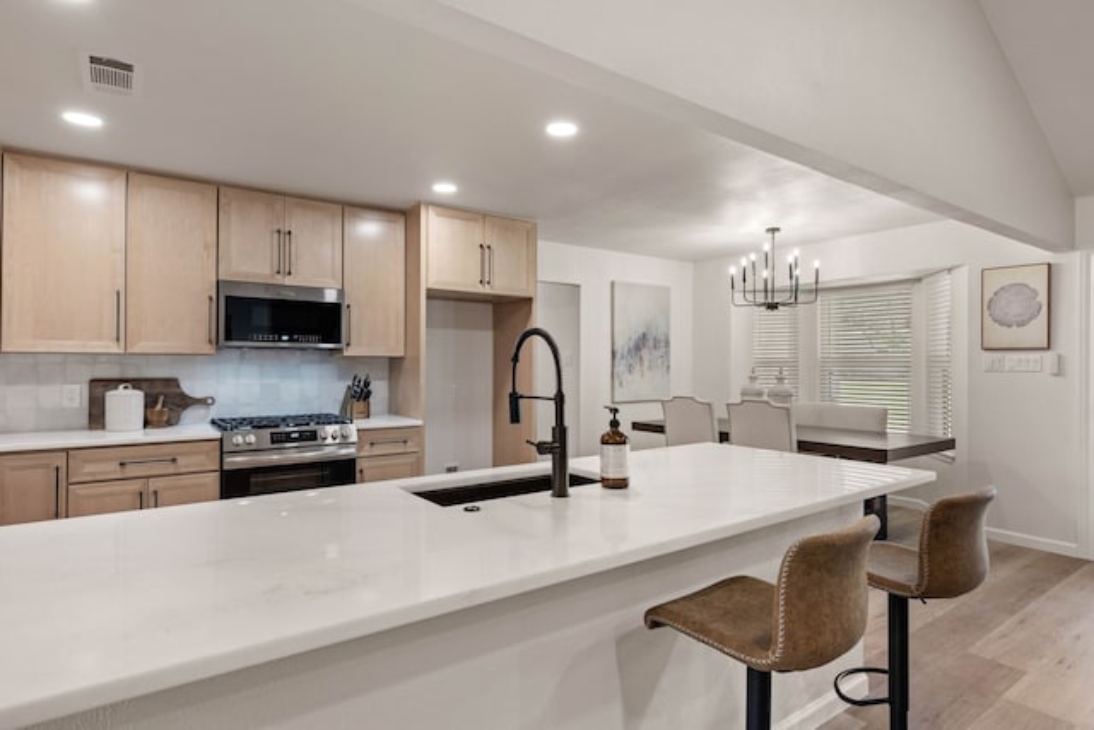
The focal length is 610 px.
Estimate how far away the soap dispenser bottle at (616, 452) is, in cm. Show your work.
Edge pixels: (614, 406), (614, 489)
Physical span ≈ 25.3 cm
Apparent span = 489 - 406 = 83 px
Distance = focal length × physical span / apparent span = 610 × 25.3 / 83 = 185.9 cm
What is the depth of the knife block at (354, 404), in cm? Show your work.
Edge pixels: (352, 386), (352, 420)
Physical span ≈ 23.3 cm
Apparent span = 420 - 386 = 34 px
Distance = focal length × physical span / apparent span = 610 × 23.3 / 34 = 418.0 cm
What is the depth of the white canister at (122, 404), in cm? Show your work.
Edge pixels: (125, 382), (125, 432)
Physical span ≈ 26.7 cm
Apparent span = 432 - 382 = 50 px
Distance = focal length × physical span / apparent span = 610 × 26.7 / 50 = 325.7 cm
